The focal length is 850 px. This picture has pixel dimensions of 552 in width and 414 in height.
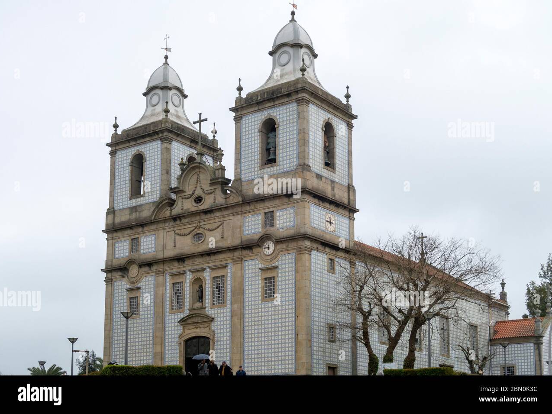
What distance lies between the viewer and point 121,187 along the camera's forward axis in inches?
2023

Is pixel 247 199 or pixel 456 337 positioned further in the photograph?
pixel 456 337

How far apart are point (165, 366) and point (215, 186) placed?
11.6 meters

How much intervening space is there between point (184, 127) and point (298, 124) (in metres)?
10.4

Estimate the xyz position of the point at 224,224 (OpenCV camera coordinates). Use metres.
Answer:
(-2.73, 0.96, 45.50)

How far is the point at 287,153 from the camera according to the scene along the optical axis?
1736 inches

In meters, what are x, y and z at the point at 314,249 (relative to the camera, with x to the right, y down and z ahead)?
(1.93, 2.14, 42.72)

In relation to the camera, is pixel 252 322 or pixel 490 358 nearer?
pixel 252 322

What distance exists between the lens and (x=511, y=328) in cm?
5925

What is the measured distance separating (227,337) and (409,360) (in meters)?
9.52

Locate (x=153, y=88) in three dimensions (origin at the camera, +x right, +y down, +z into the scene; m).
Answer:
(-7.68, -7.40, 53.48)

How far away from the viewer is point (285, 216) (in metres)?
43.2

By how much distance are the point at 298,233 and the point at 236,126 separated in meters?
8.02

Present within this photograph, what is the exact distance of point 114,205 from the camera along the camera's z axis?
51.3 meters

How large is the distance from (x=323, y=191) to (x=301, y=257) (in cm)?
408

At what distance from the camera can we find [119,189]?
5149 centimetres

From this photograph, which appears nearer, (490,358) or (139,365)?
(139,365)

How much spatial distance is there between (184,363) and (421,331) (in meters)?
14.9

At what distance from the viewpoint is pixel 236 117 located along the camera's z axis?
154ft

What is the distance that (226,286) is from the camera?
1766 inches

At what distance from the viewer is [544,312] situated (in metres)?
75.8
